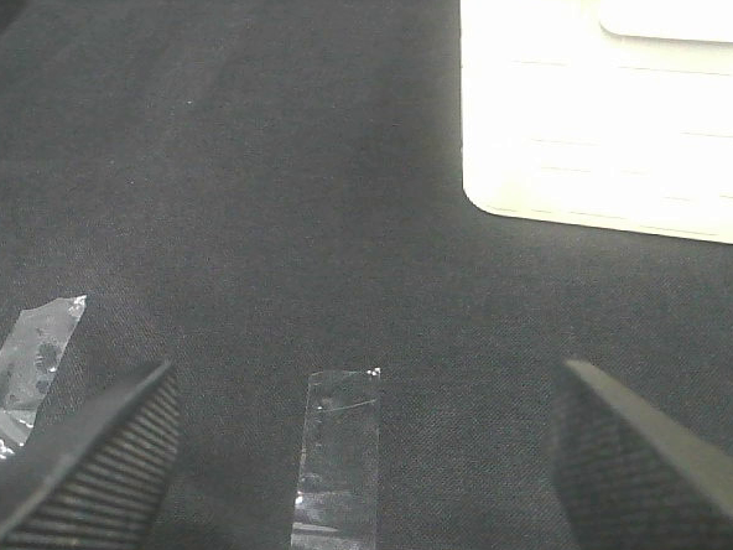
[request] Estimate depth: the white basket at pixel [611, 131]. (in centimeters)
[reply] 37.5 cm.
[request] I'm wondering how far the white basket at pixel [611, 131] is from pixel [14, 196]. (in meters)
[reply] 0.451 m.
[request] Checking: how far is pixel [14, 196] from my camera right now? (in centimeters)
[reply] 50.0 cm.
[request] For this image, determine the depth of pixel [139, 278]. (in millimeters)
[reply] 446 mm.
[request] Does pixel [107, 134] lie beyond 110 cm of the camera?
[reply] No.
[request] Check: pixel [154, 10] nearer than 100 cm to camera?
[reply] Yes.
